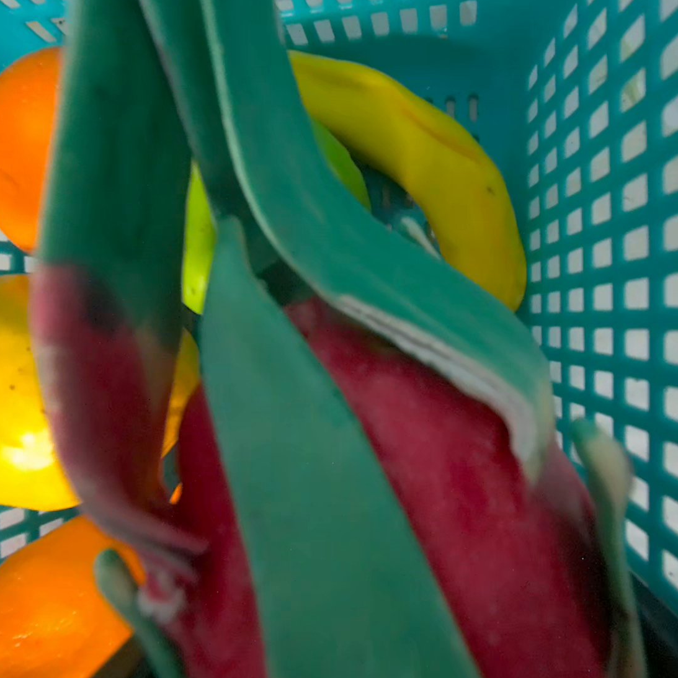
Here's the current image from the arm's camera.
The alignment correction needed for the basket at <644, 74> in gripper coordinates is 6 centimetres to the right and 9 centimetres up.
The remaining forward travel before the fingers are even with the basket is 5 centimetres.
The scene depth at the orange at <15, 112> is 13 centimetres.
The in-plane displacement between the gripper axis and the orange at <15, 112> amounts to 12 centimetres to the left and 9 centimetres up.
